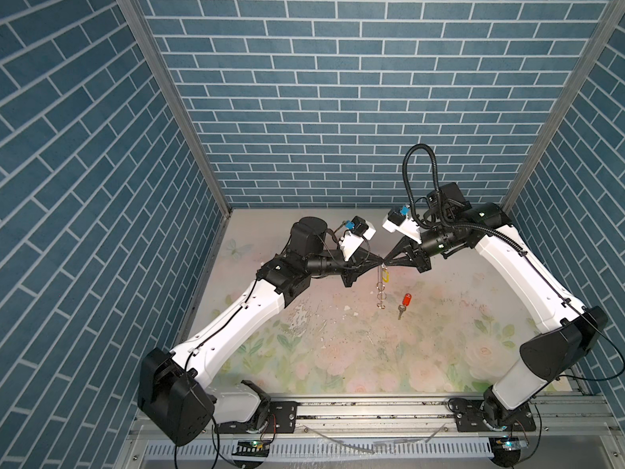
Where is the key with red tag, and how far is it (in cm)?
(406, 301), 96.5 cm
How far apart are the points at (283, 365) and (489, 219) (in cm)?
67.8
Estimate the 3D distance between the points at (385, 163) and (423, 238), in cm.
54.0
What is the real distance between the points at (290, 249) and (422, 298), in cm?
56.8
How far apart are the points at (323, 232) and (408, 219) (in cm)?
18.4
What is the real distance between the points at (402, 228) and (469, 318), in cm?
50.0
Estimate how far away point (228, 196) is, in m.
1.228
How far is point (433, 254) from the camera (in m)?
0.636
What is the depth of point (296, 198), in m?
1.227
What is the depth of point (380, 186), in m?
1.179
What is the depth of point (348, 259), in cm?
62.1
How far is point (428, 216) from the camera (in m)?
0.617
